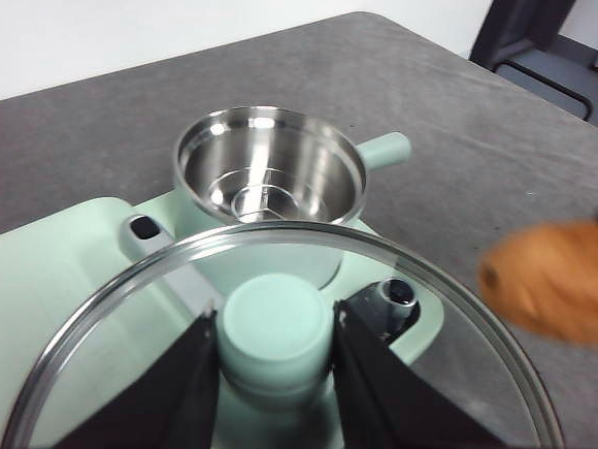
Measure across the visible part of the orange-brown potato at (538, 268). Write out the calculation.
Actual span ≈ 5.6 cm
Edges: (538, 225), (538, 332)
Span in the image = 332 - 225 = 107 px
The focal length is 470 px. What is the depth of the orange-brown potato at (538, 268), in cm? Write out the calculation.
Distance from the camera = focal length · actual span / span in the image = 470 · 5.6 / 107 = 24.6 cm
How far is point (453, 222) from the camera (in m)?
0.565
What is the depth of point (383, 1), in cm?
104.0
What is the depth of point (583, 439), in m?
0.389
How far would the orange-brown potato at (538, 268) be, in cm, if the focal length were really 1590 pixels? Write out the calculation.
Distance from the camera = focal length · actual span / span in the image = 1590 · 5.6 / 107 = 83.2 cm
